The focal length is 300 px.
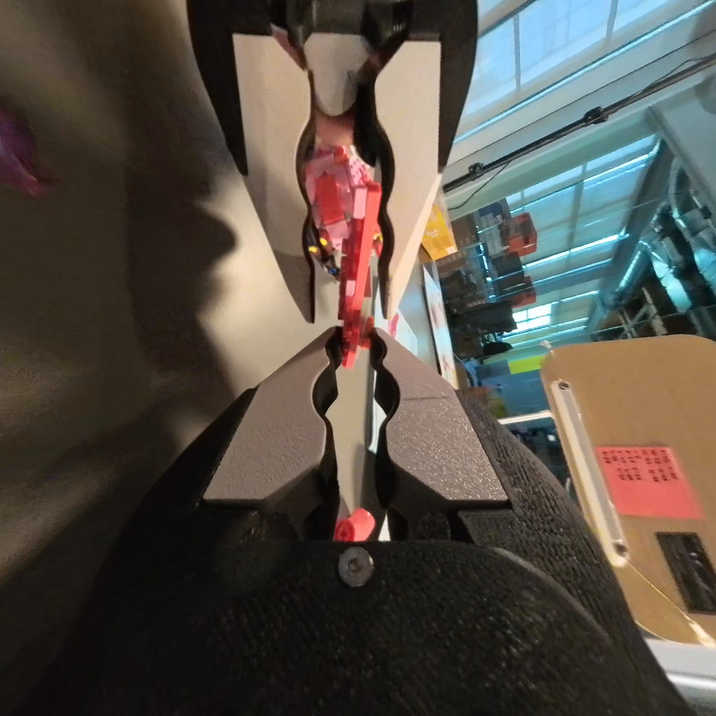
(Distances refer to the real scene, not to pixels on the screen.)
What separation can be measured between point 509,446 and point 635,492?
0.42 metres

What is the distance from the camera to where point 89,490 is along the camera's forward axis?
0.08 m

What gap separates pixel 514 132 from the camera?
306.1cm

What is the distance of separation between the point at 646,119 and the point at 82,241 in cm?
435.3

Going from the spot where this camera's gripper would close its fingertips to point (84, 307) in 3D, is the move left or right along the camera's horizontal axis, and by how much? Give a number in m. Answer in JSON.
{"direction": "left", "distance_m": 0.085}

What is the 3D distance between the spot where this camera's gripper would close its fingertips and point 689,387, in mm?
504

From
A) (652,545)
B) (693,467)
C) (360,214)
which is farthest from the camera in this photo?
(693,467)

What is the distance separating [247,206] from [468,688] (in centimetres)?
20.2

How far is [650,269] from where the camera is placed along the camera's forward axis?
14.012 ft

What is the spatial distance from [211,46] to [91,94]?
5.0 centimetres

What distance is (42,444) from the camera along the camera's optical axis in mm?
78

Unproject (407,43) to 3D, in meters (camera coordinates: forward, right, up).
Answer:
(0.105, 0.017, 0.110)

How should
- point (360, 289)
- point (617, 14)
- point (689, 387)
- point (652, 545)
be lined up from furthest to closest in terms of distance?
point (617, 14), point (689, 387), point (652, 545), point (360, 289)

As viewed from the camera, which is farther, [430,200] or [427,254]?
[427,254]

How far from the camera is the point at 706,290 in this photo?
128.81 inches

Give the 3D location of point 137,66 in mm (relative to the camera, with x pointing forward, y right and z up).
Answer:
(129, -95, 125)

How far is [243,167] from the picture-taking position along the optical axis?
0.11 meters

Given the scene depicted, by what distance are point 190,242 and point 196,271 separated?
13mm

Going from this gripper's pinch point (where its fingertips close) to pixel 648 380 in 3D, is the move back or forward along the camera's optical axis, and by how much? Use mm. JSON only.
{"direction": "forward", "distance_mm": 259}

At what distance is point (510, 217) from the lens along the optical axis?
11.758 feet

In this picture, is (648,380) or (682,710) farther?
(648,380)

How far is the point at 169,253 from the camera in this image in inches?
4.83

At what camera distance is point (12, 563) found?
7.0cm

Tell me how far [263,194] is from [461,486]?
0.392 ft

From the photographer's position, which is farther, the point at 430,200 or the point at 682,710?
the point at 430,200

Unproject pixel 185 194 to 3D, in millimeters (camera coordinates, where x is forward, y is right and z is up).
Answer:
(136, -78, 74)

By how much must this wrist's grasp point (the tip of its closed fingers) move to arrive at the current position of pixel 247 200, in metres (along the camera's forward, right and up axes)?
(0.020, -0.064, 0.078)
